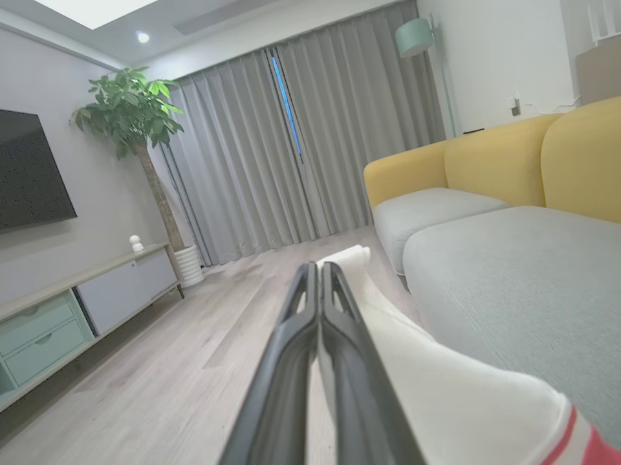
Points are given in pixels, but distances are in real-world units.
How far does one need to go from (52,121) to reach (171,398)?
2.184 meters

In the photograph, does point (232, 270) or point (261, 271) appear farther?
point (232, 270)

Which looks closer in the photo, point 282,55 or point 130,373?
point 130,373

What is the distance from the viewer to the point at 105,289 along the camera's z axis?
6.134ft

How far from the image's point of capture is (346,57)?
10.313ft

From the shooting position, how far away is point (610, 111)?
0.901m

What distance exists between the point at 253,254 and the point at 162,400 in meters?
2.391

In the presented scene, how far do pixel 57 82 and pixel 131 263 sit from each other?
151.6cm

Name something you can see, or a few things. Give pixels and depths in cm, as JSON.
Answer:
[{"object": "TV cabinet", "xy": [32, 323], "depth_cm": 144.0}]

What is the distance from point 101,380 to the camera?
1.571 m

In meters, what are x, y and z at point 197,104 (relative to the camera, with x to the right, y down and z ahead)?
(-1.174, -1.329, 3.357)

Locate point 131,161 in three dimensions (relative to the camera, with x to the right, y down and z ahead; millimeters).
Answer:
(-1656, -655, 2968)

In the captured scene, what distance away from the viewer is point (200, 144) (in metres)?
3.430

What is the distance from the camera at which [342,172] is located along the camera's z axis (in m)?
3.348

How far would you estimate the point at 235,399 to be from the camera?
1.121 m

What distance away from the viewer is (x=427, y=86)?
311.6 centimetres

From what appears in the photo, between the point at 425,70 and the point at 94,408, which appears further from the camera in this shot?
the point at 425,70

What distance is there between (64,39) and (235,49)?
4.605ft
